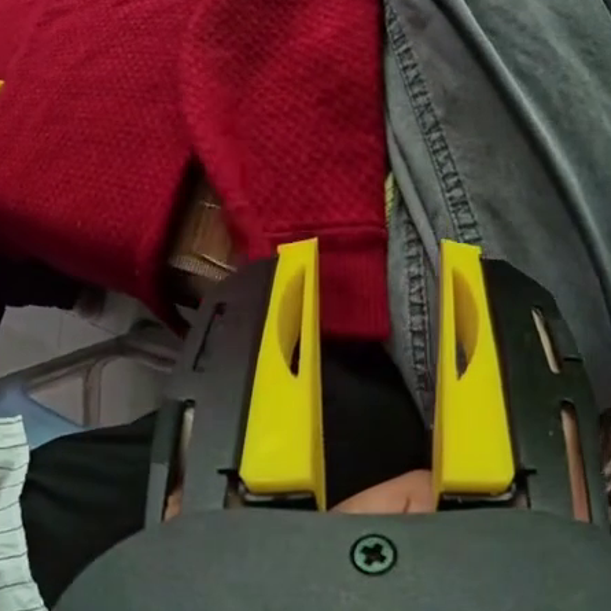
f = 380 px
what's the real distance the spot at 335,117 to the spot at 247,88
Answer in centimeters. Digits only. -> 7.0
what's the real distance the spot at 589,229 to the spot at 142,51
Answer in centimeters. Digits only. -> 34.3
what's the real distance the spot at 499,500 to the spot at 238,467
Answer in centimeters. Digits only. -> 4.8
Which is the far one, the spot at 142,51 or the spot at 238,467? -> spot at 142,51
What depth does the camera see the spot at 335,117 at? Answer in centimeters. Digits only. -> 21.2
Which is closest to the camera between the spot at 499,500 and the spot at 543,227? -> spot at 499,500
